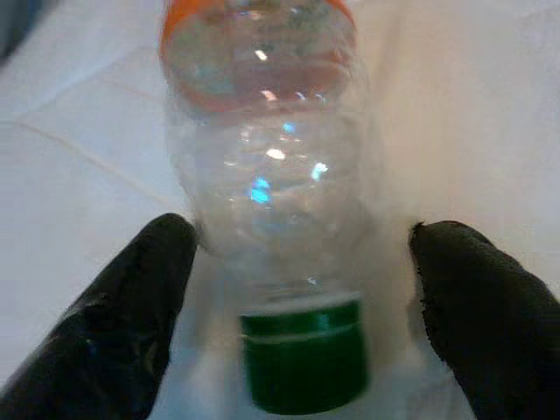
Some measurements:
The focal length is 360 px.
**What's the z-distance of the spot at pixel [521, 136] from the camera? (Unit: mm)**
The range from the camera to the spot at pixel [521, 136] is 110 millimeters.

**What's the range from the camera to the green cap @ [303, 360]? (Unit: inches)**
The green cap @ [303, 360] has a depth from the camera of 3.2 inches.

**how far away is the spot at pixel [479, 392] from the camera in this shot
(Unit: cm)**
The depth of the spot at pixel [479, 392] is 7.1 centimeters.

